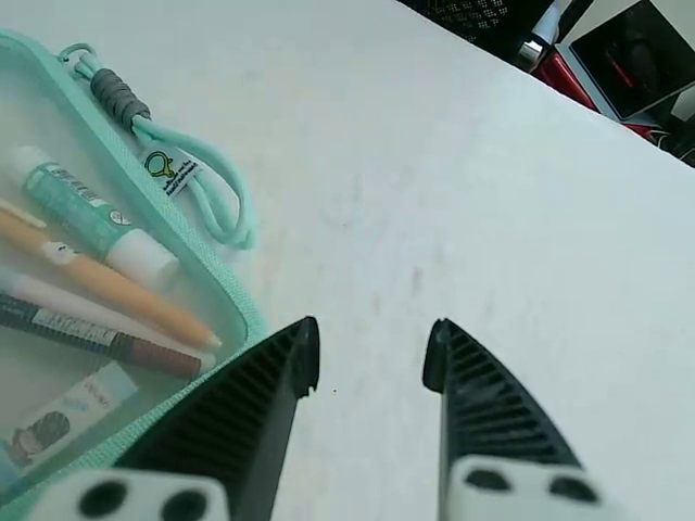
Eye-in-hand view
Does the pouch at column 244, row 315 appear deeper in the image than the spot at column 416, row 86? No.
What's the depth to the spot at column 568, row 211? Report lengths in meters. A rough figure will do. Around 0.37 m.
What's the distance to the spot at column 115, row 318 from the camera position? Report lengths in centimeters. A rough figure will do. Around 22 cm.
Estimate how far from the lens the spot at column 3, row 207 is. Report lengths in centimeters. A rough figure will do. Around 22 cm.
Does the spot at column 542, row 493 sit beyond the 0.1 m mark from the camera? No.
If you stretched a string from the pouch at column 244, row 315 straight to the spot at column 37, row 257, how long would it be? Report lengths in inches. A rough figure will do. Around 4 in.
